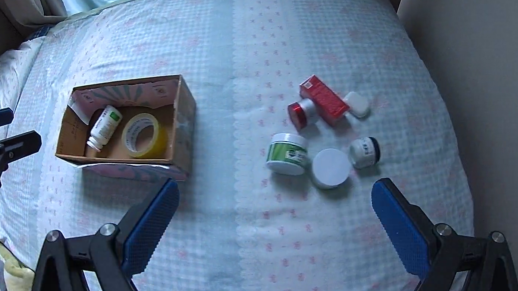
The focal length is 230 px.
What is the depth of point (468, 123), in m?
0.514
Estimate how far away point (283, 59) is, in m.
0.535
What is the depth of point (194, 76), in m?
0.512
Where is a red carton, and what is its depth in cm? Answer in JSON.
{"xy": [330, 105], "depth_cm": 44.1}
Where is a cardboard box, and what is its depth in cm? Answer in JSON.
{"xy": [164, 97], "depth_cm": 44.3}
